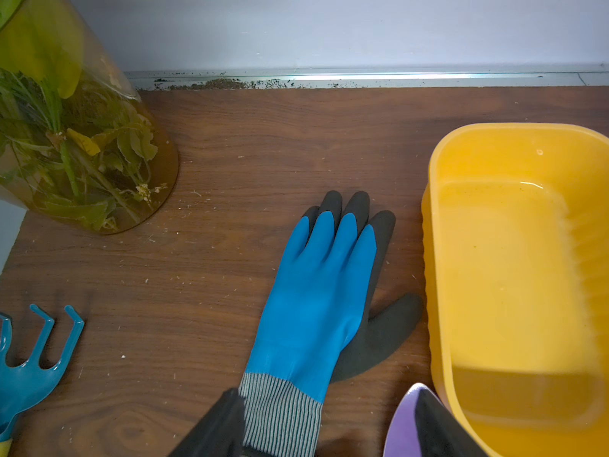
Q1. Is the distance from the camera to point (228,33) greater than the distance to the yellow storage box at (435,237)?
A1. Yes.

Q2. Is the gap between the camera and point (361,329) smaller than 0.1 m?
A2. No.

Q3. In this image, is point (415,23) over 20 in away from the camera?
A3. No.

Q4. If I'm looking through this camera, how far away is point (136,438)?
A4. 230 mm.

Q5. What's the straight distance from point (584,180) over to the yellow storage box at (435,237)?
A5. 169 mm.

